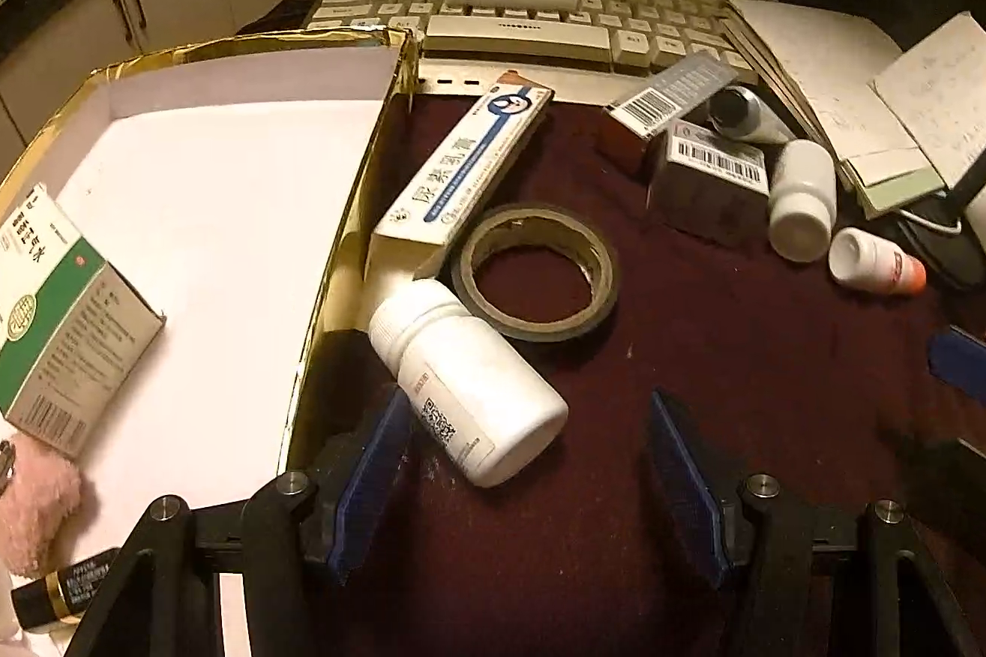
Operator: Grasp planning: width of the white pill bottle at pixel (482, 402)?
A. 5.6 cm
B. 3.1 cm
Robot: B.
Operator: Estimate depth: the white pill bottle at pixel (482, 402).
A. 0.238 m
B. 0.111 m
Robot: B.
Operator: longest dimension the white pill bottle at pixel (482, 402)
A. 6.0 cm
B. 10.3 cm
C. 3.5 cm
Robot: A.
